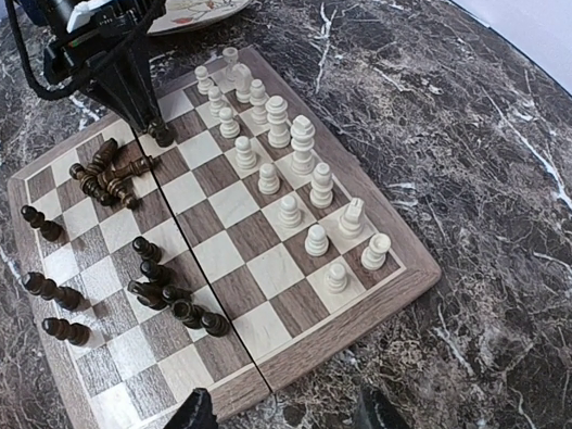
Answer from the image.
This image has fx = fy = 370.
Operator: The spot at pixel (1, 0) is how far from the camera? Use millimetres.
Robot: 513
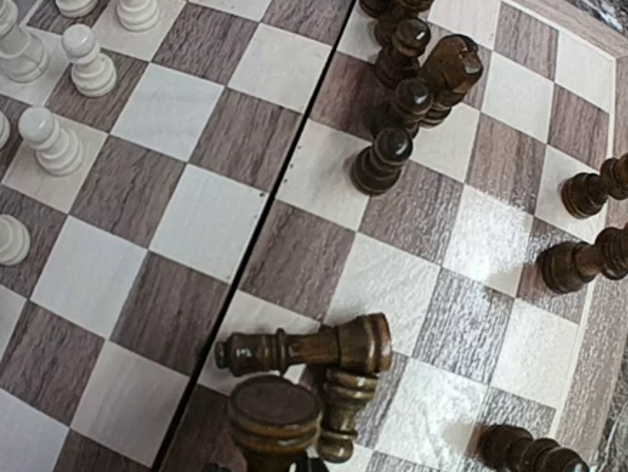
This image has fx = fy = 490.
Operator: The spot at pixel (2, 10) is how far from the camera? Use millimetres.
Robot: 120
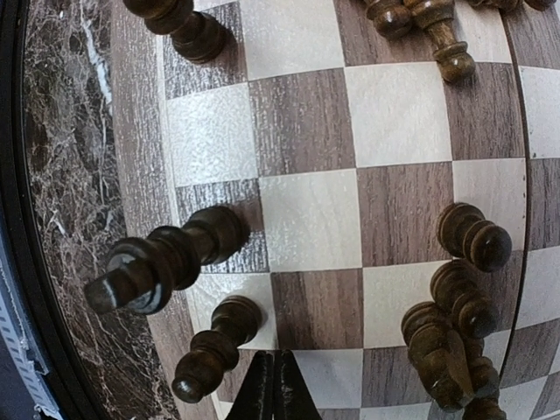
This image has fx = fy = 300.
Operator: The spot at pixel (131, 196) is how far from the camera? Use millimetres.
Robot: 103
